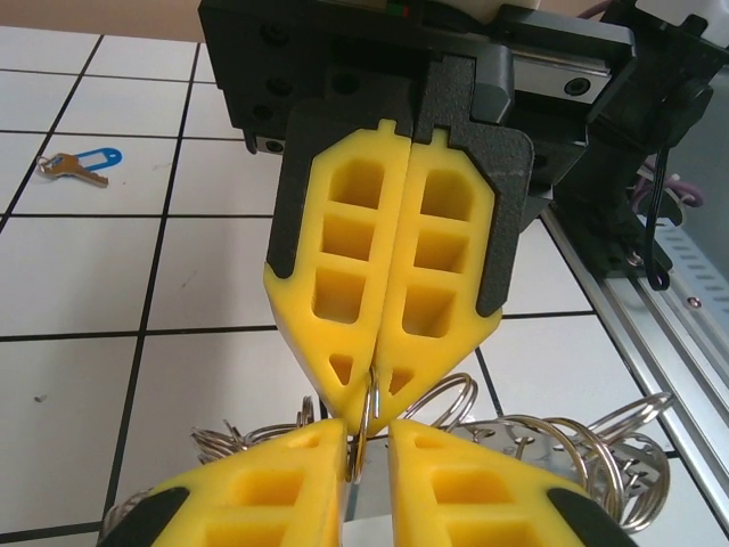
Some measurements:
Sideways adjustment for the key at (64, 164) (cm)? left by 22.9 cm
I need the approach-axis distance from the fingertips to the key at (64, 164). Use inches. around 10.6 in
